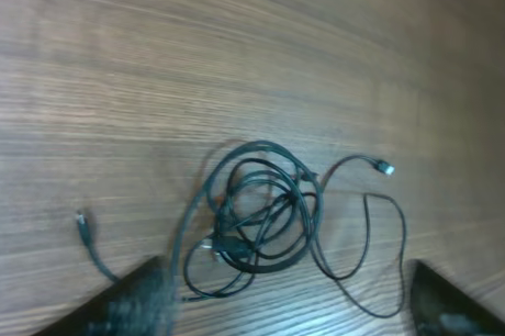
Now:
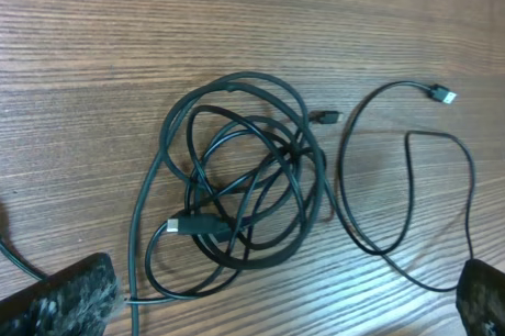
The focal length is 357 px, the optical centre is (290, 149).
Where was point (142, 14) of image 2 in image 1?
[200, 97]
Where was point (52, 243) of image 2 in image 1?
[120, 251]
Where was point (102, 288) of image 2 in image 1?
on the gripper
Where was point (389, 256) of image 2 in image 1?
[345, 287]
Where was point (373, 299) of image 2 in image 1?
[332, 322]
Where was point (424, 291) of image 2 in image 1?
[370, 319]
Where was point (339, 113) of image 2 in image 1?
[317, 175]
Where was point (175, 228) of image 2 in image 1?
[209, 246]
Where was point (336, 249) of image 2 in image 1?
[308, 278]
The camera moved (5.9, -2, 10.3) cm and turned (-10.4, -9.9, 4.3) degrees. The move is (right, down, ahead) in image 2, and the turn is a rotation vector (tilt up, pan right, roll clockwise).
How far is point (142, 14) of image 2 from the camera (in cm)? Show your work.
Same point in image 1: (200, 97)
Lens distortion: small
With the camera's turn undone = (200, 97) rotated by (10.4, 9.9, -4.3) degrees = (255, 36)
Shift in x = 255 - 142 = 113 px
Pixels from centre = 255 - 290 = -35 px
Depth = (focal length * move right - pixels from centre * move ahead) / shift = (357 * 5.9 - (-35) * 10.3) / 113 = (2106.3 - (-360.5)) / 113 = 2466.8 / 113 = 21.8 cm
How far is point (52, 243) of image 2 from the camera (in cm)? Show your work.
Same point in image 1: (120, 251)
Lens distortion: small
With the camera's turn undone = (120, 251) rotated by (10.4, 9.9, -4.3) degrees = (200, 189)
Shift in x = 200 - 52 = 148 px
Pixels from centre = 200 - 290 = -90 px
Depth = (focal length * move right - pixels from centre * move ahead) / shift = (357 * 5.9 - (-90) * 10.3) / 148 = (2106.3 - (-927)) / 148 = 3033.3 / 148 = 20.5 cm
